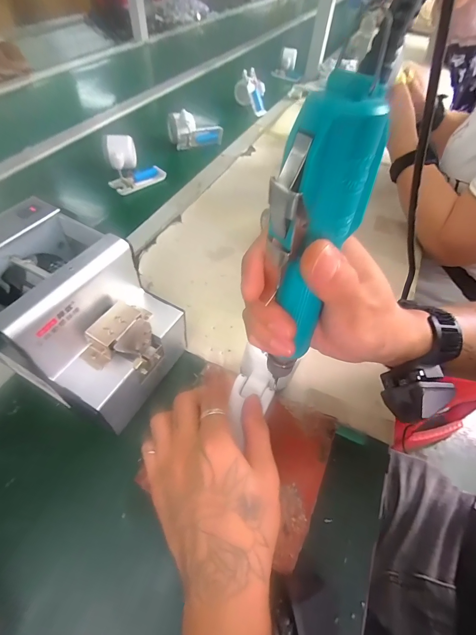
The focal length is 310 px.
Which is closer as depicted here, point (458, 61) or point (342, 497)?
point (342, 497)

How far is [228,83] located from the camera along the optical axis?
101.3 cm

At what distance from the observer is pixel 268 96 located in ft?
3.599

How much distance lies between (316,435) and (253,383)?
77 mm

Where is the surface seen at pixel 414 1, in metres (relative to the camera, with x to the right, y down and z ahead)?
(0.060, -0.108, 0.105)

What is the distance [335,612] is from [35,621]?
0.759ft

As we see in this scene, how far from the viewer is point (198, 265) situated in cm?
47.4

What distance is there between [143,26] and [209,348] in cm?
136.8

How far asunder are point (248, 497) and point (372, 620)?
29.7cm

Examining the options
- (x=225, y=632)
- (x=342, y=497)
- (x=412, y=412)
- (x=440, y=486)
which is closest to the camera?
(x=225, y=632)

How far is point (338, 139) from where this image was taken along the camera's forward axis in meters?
0.117

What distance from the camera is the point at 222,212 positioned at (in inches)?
21.90

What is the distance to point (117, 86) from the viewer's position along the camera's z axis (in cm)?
151.0

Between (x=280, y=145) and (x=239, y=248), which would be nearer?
(x=239, y=248)

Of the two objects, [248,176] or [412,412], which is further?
[248,176]

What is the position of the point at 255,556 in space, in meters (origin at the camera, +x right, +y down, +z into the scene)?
(0.011, 0.151, 0.193)

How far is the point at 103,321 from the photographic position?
273 millimetres

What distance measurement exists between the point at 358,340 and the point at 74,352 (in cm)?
23.8

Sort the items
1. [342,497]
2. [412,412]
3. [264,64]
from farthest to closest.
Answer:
[264,64] > [342,497] > [412,412]

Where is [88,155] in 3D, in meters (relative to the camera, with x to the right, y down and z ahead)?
(-0.511, -0.553, 1.044)

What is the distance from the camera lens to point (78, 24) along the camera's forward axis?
1258mm

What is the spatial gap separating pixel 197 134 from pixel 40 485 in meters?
0.680

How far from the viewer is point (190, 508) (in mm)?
203
